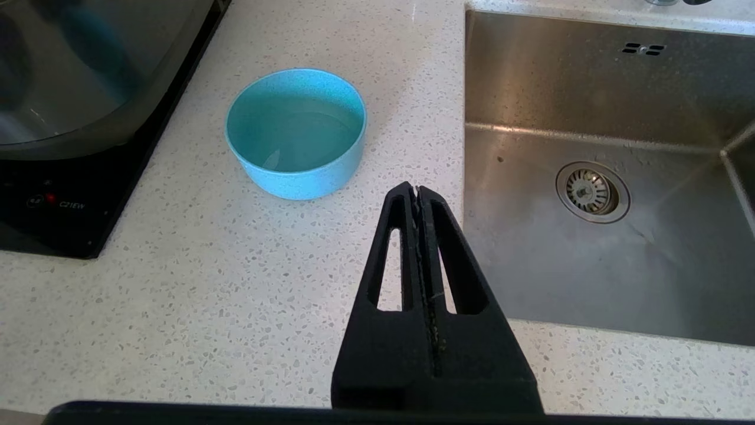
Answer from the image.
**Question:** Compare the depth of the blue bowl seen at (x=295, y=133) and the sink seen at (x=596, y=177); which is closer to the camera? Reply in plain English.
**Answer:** The closer one is the blue bowl.

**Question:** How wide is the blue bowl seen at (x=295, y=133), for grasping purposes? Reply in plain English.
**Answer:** Somewhere near 11.1 cm.

